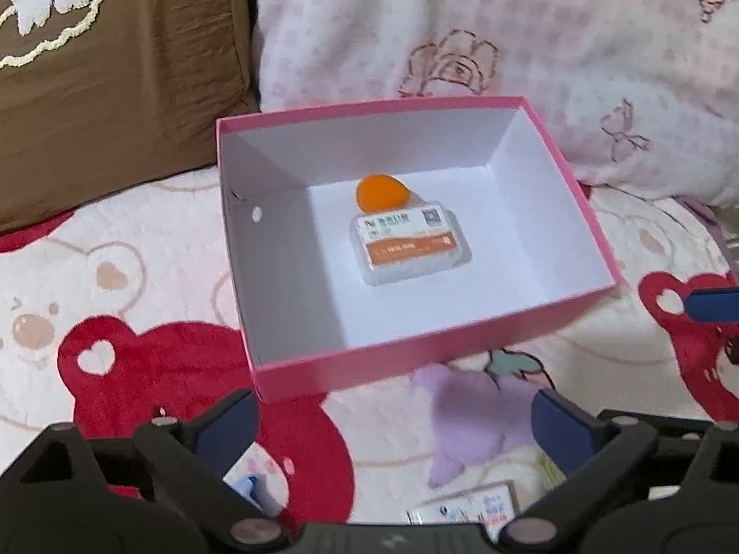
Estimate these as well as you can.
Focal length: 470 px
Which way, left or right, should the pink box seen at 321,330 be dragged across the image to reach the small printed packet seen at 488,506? Right.
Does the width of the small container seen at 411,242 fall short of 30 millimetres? No.
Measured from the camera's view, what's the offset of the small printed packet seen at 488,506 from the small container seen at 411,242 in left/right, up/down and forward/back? 57 millimetres right, 208 millimetres down, 79 millimetres back.
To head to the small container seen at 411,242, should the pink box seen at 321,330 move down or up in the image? Up.
